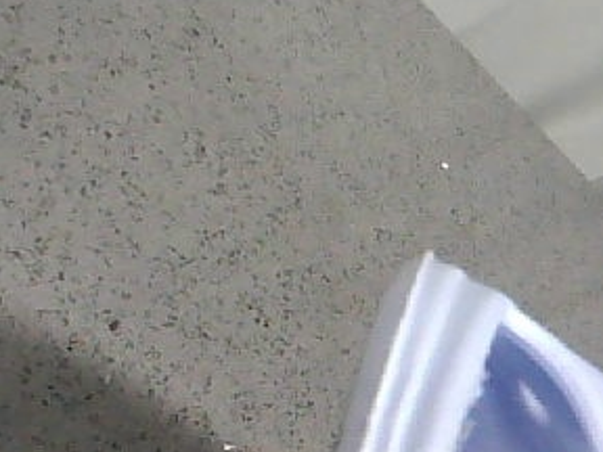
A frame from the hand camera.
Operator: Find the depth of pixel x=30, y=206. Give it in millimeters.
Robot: Somewhere near 317 mm.
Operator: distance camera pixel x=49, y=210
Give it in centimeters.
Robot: Roughly 32.2 cm.
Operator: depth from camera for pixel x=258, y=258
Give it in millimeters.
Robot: It's about 392 mm away.
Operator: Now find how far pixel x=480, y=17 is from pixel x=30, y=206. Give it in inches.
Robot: 14.1 in
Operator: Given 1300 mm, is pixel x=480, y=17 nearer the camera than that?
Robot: Yes.
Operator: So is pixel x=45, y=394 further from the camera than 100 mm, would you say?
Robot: Yes.
